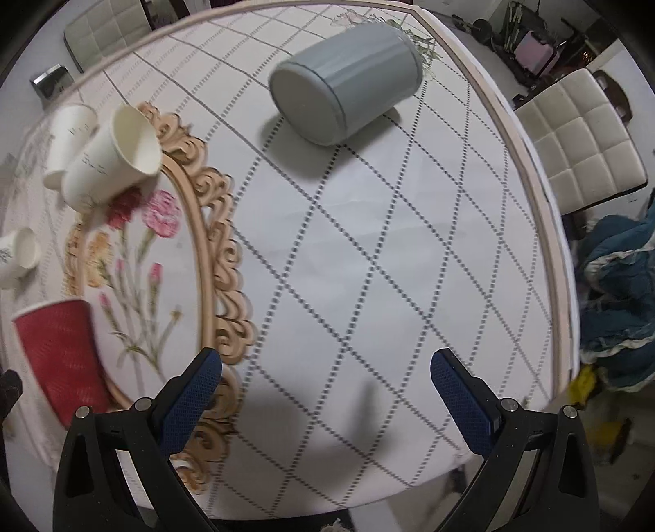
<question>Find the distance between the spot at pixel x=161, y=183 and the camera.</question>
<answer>Around 17.2 cm.</answer>
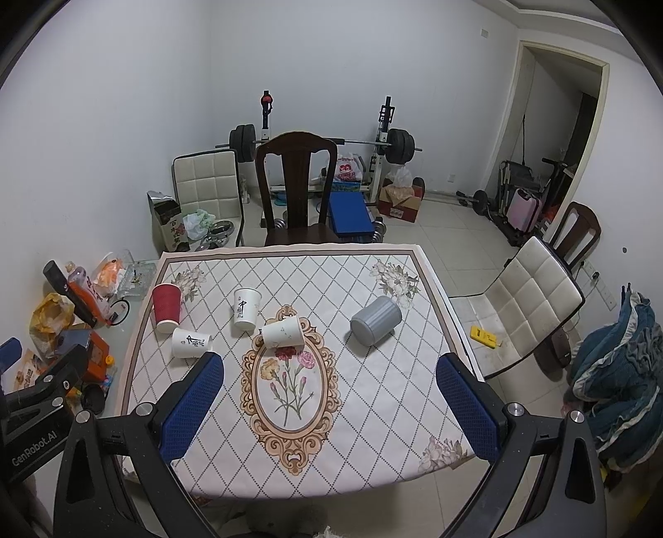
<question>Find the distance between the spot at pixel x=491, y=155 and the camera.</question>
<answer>Around 226.7 cm.</answer>
